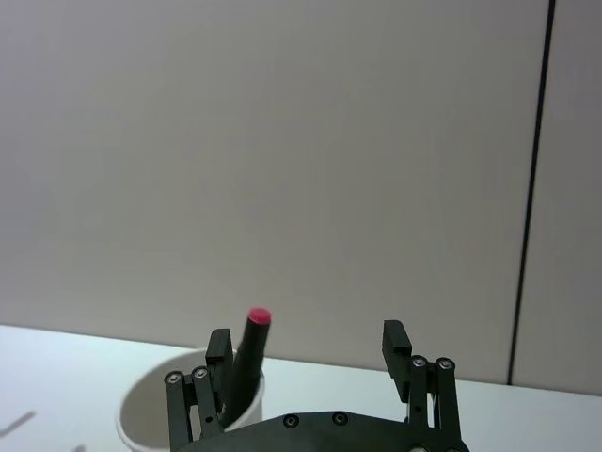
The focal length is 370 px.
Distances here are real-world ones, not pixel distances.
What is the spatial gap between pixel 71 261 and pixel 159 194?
18.5 centimetres

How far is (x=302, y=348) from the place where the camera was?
1.397 ft

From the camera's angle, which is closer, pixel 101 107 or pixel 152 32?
pixel 152 32

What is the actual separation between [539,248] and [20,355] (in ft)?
2.059

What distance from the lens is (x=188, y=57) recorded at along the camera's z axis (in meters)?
0.346

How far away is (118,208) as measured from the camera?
434 millimetres

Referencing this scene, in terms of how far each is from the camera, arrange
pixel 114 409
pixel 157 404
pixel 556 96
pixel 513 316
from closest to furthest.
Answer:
1. pixel 157 404
2. pixel 556 96
3. pixel 513 316
4. pixel 114 409

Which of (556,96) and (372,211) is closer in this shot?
(556,96)

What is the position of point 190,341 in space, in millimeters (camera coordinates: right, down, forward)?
(-139, 147, 473)

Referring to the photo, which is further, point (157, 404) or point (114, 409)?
point (114, 409)

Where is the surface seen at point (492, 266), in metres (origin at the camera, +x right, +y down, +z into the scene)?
(0.174, 0.036, 0.332)

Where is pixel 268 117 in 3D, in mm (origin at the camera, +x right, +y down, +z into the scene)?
(-28, -101, 344)

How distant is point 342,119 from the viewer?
32.5 cm

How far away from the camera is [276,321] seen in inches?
16.67

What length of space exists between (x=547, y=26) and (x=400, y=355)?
266 mm

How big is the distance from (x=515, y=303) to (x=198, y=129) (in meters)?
0.344

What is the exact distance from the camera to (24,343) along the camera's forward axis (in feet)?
1.703

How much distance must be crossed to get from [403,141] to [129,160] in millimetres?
291

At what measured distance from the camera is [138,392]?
24.4 cm

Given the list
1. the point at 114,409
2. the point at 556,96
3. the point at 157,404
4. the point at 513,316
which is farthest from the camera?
the point at 114,409

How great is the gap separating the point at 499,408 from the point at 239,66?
1.313ft

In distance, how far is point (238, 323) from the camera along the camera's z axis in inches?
17.36

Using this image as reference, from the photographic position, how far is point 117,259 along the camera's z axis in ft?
1.520
